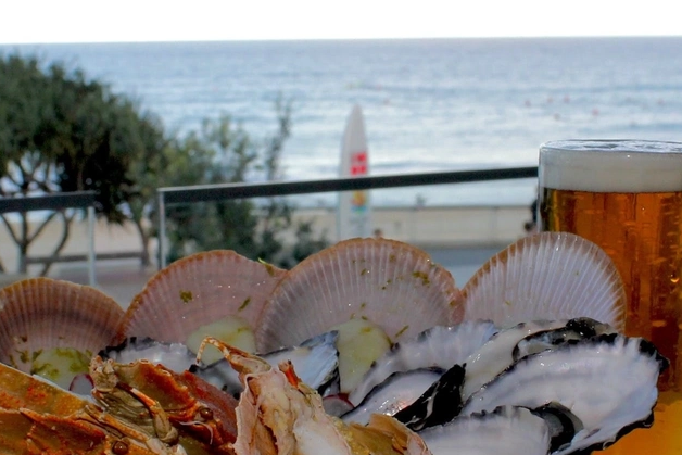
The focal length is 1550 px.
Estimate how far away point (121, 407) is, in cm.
54.8
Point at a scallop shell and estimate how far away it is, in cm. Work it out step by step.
Location: (362, 293)
Endpoints: (266, 308), (453, 280)
Size in the image = √((453 - 266)² + (308 - 280)²) = 189 px
Real size ≈ 7.8 cm
Distance = focal length × real size / size in the image = 1550 × 7.8 / 189 = 64.0 cm
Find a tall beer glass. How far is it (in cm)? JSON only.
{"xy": [656, 311], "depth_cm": 58.4}
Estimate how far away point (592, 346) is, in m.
0.534
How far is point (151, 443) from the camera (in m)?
0.535
